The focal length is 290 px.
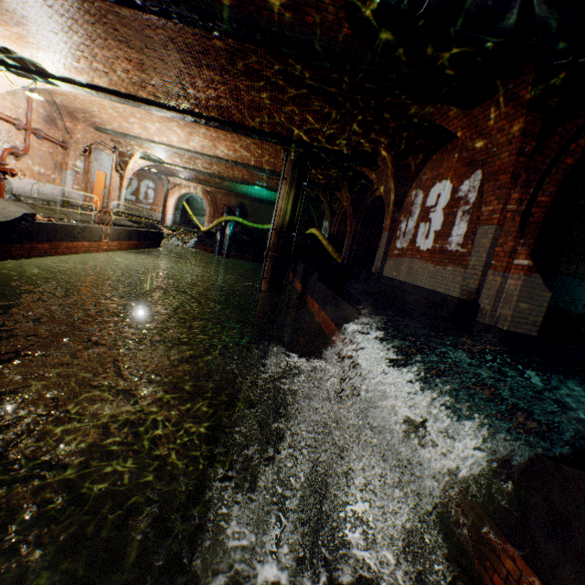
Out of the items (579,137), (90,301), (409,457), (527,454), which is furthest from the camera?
(90,301)

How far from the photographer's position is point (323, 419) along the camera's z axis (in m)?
7.15

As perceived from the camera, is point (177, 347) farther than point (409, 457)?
Yes

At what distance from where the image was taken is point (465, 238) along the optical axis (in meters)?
6.73

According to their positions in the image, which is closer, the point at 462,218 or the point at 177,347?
the point at 462,218

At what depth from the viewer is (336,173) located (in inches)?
528

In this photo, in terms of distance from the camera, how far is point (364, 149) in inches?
373

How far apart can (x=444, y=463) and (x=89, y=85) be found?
12628 mm

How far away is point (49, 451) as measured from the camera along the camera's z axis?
744 centimetres

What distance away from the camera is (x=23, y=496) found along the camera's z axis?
608 centimetres

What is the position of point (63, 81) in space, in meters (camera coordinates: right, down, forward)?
(-6.86, -6.31, 8.77)

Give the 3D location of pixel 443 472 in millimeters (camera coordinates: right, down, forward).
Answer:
(1680, 1995, 3248)

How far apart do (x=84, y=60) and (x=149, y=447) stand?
35.3 ft

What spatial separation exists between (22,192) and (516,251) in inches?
650

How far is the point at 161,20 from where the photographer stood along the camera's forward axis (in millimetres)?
5445

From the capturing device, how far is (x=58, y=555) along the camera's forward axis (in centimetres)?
533

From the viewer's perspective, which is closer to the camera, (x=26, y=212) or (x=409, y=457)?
(x=409, y=457)

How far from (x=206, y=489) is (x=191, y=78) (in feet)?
34.6

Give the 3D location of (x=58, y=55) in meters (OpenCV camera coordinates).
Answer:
(-6.28, -6.37, 7.86)

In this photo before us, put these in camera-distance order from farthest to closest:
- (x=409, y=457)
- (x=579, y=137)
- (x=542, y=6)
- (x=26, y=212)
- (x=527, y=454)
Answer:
(x=26, y=212) → (x=579, y=137) → (x=409, y=457) → (x=542, y=6) → (x=527, y=454)

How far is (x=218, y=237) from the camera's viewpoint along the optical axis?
85.8 feet

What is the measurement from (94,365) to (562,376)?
13.8 meters

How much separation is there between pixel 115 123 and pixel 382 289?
13.5 metres
